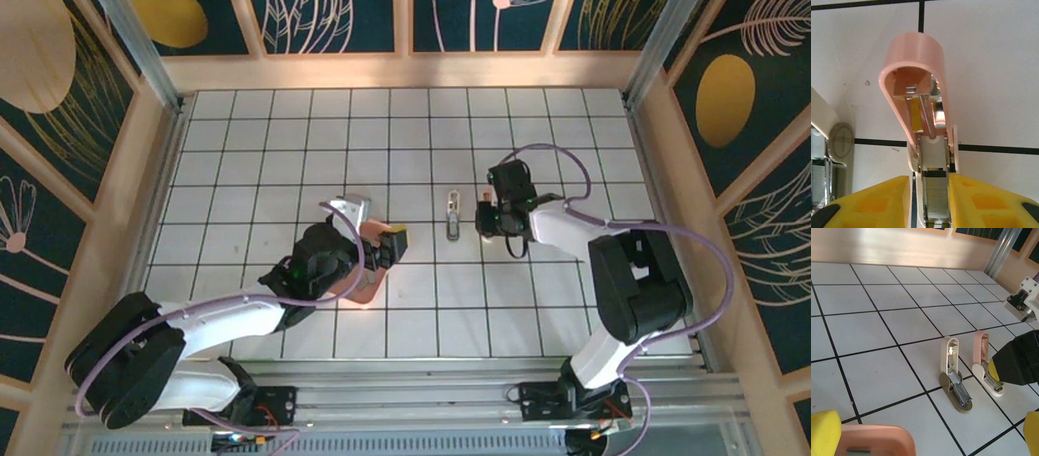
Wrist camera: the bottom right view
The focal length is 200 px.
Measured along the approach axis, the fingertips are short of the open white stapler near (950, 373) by 18.1 centimetres.
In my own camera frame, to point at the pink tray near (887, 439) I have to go down.
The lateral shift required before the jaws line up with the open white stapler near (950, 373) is 2.9 centimetres right.
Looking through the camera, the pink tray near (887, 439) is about 20.6 centimetres away.
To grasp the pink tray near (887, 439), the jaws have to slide left.
